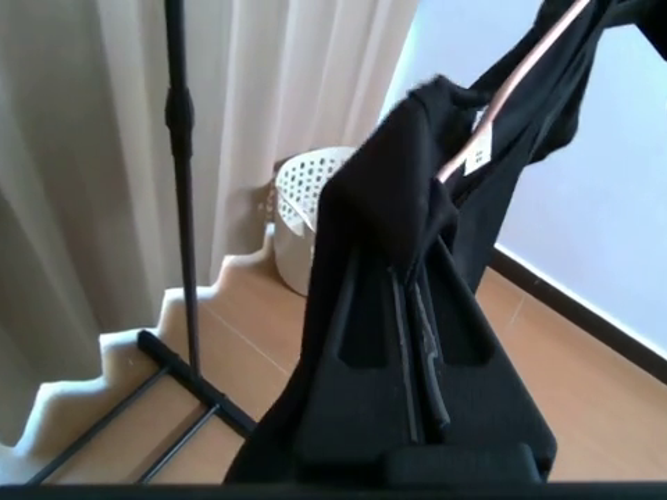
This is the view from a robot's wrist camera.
Please report the distance between the lens and the spot at (655, 210). Give it in meters. Round it. 1.2 metres
What's the camera's distance to the spot at (621, 36) in meters? Round it. 1.1 metres
Please tell me the depth of the spot at (641, 420) as seen from the camera. Give it in meters. Round it. 1.4 metres
